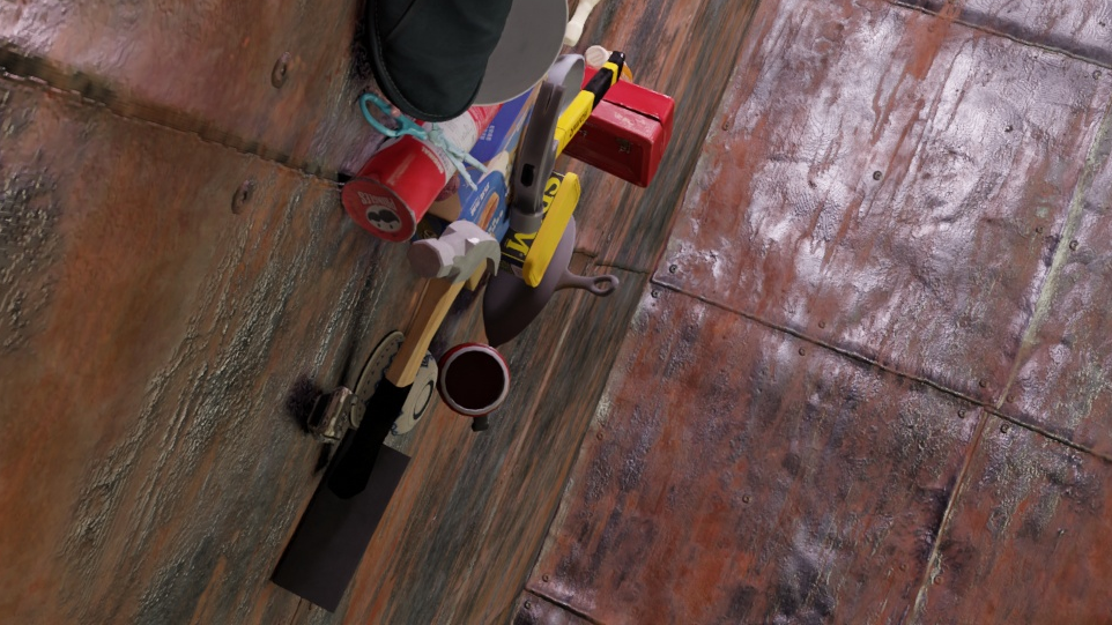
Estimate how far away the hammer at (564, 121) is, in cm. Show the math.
Edges: (614, 51), (517, 231)
Real size across the view ≈ 23.6 cm
Apparent size = √((614 - 517)² + (231 - 51)²) = 204 px
Focal length ≈ 1060 px
Distance = focal length · real size / apparent size = 1060 · 23.6 / 204 = 122.6 cm
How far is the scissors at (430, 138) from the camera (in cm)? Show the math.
Edges: (357, 100), (487, 172)
Real size across the view ≈ 12.8 cm
Apparent size = √((487 - 357)² + (172 - 100)²) = 149 px
Distance = focal length · real size / apparent size = 1060 · 12.8 / 149 = 91.1 cm
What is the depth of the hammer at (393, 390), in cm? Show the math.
Edges: (477, 227), (325, 481)
Real size across the view ≈ 29.4 cm
Apparent size = √((477 - 325)² + (481 - 227)²) = 296 px
Distance = focal length · real size / apparent size = 1060 · 29.4 / 296 = 105.3 cm
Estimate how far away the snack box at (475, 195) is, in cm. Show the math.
Edges: (537, 86), (434, 236)
Real size across the view ≈ 19.5 cm
Apparent size = √((537 - 434)² + (236 - 86)²) = 182 px
Distance = focal length · real size / apparent size = 1060 · 19.5 / 182 = 113.6 cm
